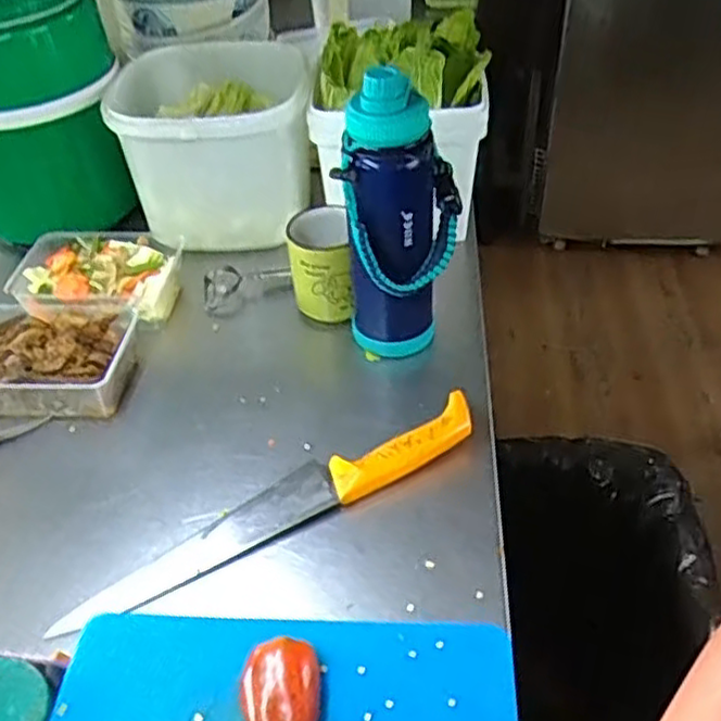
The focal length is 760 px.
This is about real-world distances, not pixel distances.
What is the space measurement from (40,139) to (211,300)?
25.9 centimetres

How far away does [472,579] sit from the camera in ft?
1.87

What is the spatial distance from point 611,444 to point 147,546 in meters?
0.65

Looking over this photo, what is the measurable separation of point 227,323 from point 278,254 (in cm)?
9.6

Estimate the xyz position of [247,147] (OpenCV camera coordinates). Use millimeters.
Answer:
(-117, -220, 787)

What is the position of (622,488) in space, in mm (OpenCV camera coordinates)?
(339, 165, 985)

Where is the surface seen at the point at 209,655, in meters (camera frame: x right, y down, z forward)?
(-0.104, 0.202, 0.521)

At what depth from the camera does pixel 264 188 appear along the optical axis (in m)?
0.85

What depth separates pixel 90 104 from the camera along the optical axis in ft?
2.66

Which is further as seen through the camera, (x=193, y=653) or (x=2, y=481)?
(x=2, y=481)

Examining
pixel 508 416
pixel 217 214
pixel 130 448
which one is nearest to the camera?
pixel 130 448

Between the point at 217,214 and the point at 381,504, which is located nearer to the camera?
the point at 381,504

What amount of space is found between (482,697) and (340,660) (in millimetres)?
96

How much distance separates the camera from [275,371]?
0.76 m

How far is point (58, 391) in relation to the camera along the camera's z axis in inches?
27.47

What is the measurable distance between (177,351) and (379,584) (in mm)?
356

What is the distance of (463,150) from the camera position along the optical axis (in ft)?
2.65

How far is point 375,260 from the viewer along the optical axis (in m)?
0.67

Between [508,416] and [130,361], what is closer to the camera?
[130,361]

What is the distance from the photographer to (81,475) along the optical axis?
0.67m

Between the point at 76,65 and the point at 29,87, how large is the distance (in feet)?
0.18

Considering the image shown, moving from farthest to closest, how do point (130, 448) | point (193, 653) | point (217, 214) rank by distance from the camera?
point (217, 214) > point (130, 448) > point (193, 653)

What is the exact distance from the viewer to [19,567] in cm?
60.4
